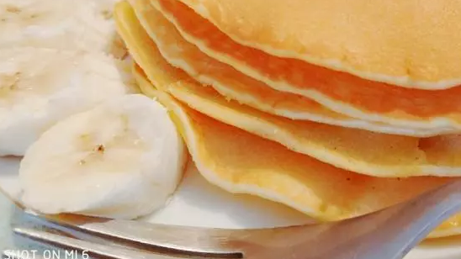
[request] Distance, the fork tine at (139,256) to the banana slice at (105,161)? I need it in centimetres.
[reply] 2.4 centimetres
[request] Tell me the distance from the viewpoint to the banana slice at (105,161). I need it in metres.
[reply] 0.234 metres
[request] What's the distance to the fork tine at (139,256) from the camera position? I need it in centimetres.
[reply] 22.3 centimetres
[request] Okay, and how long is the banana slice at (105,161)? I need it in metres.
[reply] 0.038 metres
